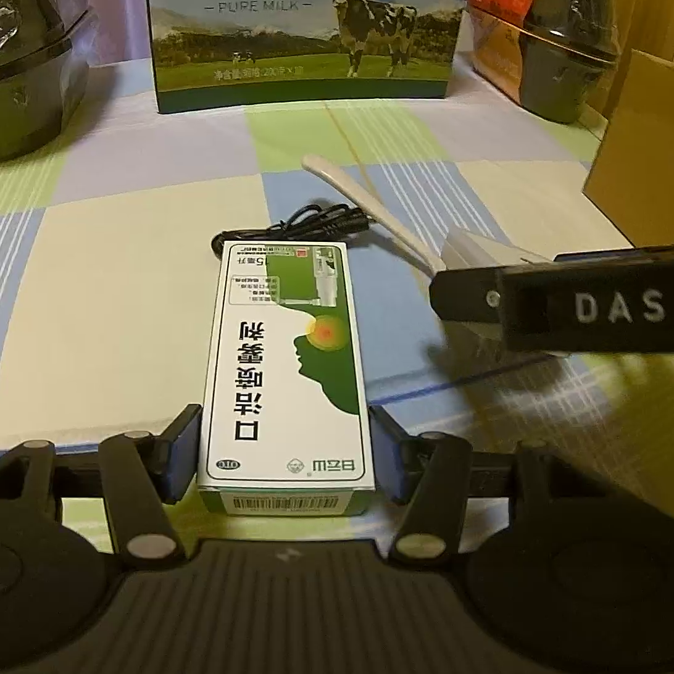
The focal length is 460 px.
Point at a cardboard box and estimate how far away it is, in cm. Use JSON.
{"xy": [287, 438], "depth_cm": 13.7}
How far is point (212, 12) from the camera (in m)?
0.295
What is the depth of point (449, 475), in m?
0.082
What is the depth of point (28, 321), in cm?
20.7
